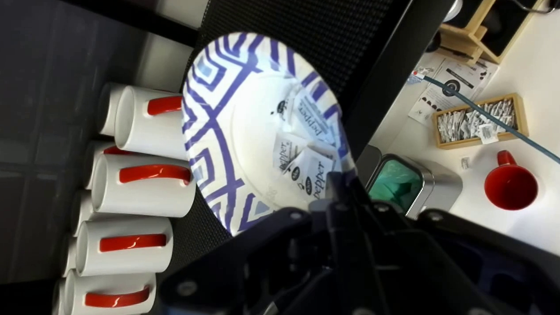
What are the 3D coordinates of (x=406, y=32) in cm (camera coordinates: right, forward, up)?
(9.5, 24.3, 9.4)

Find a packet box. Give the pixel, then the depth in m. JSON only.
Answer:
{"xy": [478, 120], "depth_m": 0.734}

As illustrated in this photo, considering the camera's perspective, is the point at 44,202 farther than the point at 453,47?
No

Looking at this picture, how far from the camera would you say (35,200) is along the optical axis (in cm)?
52.7

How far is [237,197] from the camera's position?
22.3 cm

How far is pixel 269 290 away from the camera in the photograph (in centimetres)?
10.9

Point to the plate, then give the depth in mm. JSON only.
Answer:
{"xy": [248, 122], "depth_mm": 210}

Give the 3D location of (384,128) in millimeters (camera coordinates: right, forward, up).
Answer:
(299, 928, 84)

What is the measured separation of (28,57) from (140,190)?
22.8 cm

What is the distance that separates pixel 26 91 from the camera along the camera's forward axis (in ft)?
1.452

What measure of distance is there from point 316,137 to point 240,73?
0.060m

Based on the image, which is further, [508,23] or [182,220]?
[508,23]

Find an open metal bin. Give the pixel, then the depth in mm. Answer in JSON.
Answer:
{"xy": [434, 185], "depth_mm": 685}

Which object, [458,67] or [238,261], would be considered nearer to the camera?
[238,261]

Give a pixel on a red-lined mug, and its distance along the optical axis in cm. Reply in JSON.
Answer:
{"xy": [511, 187], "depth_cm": 66.9}

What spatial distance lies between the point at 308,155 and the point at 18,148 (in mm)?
492

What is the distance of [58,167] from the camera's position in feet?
1.691

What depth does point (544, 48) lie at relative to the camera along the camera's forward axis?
2.309ft

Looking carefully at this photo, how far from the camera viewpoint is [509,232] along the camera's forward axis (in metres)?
0.711

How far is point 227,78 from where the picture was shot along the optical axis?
0.645ft

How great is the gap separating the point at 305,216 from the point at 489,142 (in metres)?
0.758
